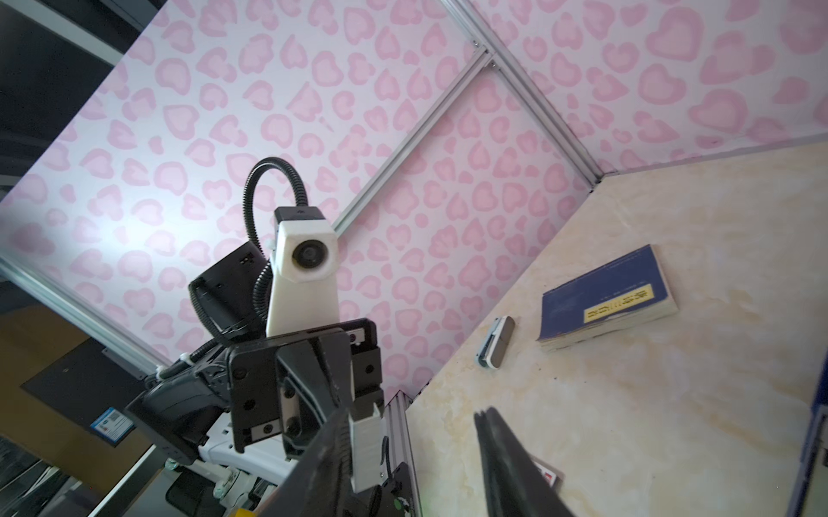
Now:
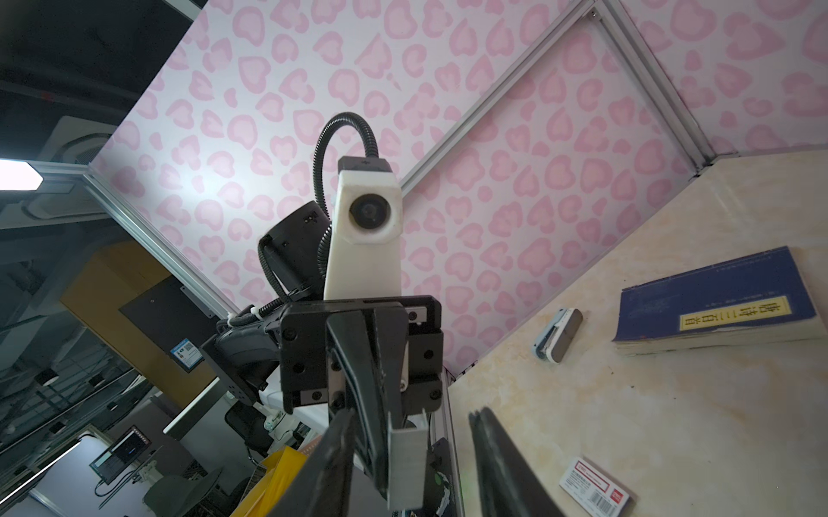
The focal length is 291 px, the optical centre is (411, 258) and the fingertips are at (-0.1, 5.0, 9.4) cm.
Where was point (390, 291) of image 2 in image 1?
[330, 319]
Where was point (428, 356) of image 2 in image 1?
[369, 371]
